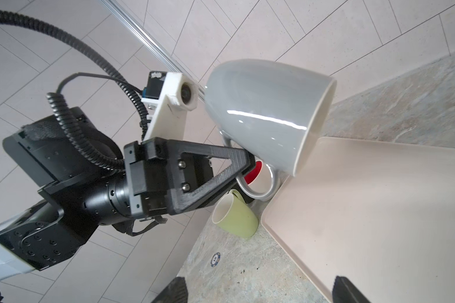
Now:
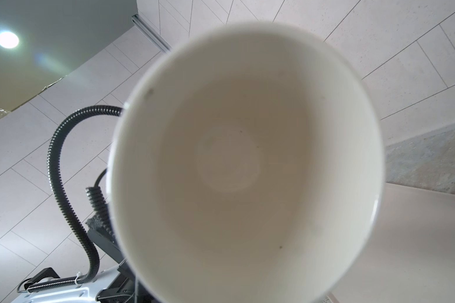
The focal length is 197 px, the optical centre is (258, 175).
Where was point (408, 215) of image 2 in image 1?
[345, 163]
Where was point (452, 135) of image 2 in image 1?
[383, 92]
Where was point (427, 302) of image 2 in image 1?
[355, 230]
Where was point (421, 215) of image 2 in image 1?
[355, 161]
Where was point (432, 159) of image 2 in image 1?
[367, 113]
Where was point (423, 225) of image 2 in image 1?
[356, 170]
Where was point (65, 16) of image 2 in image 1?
out of view
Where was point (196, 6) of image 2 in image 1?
out of view
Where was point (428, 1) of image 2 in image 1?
out of view
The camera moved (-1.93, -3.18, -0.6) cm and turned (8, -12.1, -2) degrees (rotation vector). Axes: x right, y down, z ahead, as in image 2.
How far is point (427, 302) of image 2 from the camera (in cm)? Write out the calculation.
Same point in image 1: (355, 230)
Lens distortion: small, but non-square pixels can throw off triangulation
Estimated depth: about 27.6 cm
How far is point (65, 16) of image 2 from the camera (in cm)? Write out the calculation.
Same point in image 1: out of view, so can't triangulate
Estimated depth: about 59.6 cm
